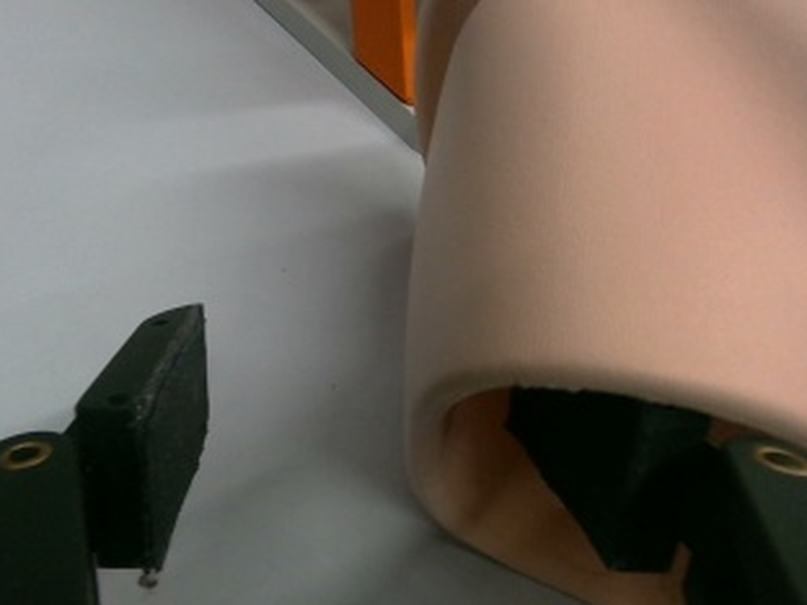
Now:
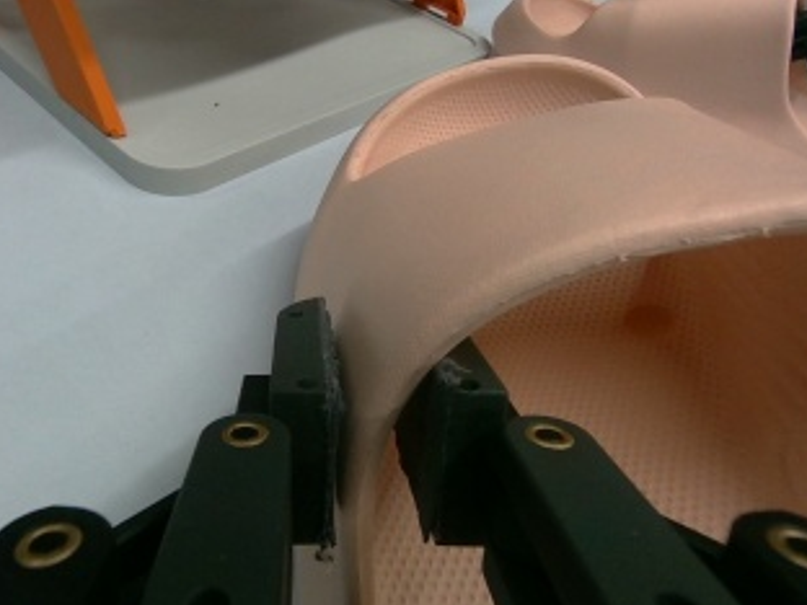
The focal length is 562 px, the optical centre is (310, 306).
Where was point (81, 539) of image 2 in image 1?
on the gripper
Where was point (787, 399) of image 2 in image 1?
out of view
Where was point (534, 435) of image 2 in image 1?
on the gripper
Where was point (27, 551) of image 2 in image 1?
on the gripper
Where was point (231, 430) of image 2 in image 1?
on the gripper
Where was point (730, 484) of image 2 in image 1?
out of view
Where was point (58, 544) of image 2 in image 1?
on the gripper
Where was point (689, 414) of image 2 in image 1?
out of view
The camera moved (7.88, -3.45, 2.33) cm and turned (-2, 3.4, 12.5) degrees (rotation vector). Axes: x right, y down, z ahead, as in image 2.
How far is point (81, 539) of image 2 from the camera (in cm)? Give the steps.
In image 1: it moves with the camera, so can't triangulate
Estimated depth ≈ 5.6 cm
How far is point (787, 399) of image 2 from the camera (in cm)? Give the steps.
In image 1: out of view, so can't triangulate
Estimated depth ≈ 11.8 cm
